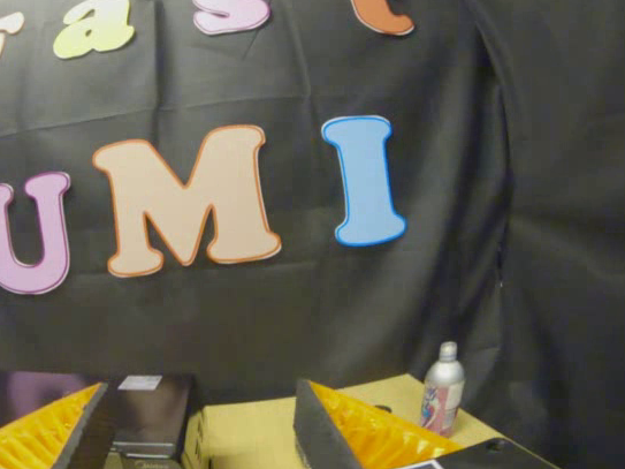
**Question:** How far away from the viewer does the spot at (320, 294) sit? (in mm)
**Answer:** 768

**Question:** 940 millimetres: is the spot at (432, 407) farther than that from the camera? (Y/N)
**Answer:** N.

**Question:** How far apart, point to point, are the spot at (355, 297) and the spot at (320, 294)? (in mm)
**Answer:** 76

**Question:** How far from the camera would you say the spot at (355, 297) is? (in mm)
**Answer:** 782

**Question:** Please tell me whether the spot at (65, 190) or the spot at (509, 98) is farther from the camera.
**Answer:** spot at (509, 98)

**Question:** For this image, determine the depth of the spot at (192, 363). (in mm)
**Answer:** 716

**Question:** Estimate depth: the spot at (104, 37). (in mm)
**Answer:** 705

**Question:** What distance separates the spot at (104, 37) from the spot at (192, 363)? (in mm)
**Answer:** 916

